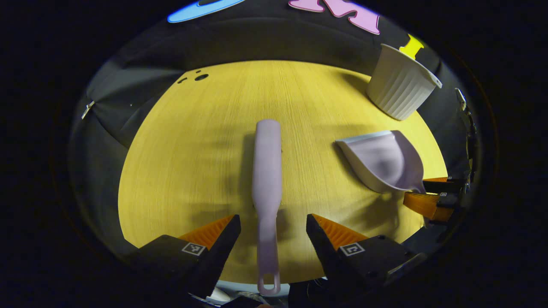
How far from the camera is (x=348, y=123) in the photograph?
0.28m

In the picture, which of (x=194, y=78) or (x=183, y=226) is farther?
(x=194, y=78)

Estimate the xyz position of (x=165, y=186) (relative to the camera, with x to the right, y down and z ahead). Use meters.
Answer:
(-0.208, 0.067, 0.196)

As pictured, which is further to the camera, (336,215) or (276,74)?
(276,74)

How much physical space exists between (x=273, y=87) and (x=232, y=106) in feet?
0.43

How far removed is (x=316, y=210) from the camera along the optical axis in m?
0.19

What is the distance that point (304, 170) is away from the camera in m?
0.22

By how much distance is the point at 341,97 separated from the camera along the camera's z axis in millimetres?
332

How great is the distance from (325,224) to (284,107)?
276 millimetres

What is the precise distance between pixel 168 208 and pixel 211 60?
63.1cm

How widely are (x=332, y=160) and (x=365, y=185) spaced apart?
0.09 metres

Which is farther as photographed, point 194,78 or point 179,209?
point 194,78

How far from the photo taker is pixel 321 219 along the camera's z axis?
11.4 cm

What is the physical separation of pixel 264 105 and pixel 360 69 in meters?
0.55

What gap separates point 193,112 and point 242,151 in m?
0.19

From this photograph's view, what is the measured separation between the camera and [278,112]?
0.934 ft

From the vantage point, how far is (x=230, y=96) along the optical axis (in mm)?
316

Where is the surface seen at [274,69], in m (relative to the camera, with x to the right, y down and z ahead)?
(0.003, -0.350, 0.401)

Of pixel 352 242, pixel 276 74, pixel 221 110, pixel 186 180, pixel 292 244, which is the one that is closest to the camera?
pixel 352 242

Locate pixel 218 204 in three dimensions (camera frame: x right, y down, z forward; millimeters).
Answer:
(-86, 86, 191)

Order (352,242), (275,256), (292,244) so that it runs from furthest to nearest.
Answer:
1. (292,244)
2. (275,256)
3. (352,242)

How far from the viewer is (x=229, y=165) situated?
22.5cm

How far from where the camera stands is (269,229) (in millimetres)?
118
